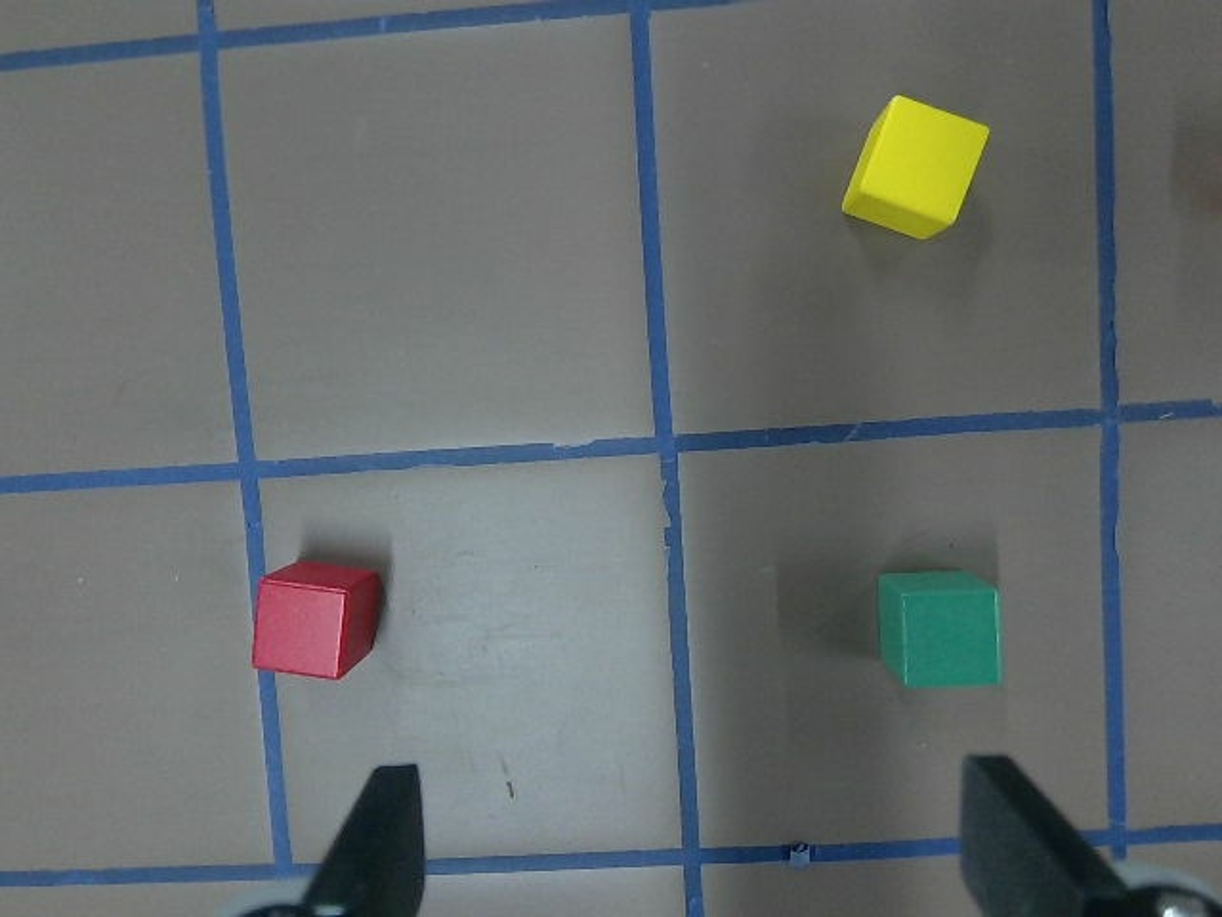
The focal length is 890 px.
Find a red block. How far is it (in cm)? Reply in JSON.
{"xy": [316, 610], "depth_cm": 46.1}
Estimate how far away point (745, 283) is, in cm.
48.6
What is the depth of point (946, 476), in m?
0.488
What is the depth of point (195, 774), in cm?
52.3
